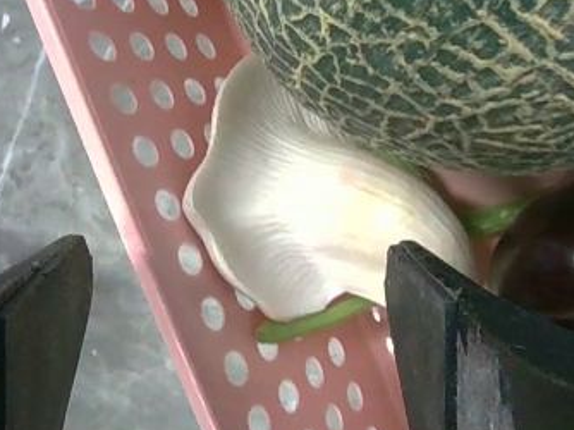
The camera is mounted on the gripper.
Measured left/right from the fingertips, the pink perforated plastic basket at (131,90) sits 3 centimetres left.
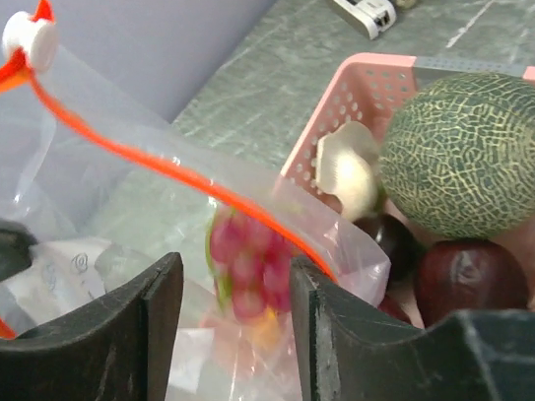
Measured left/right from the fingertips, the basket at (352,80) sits 10 centimetres right.
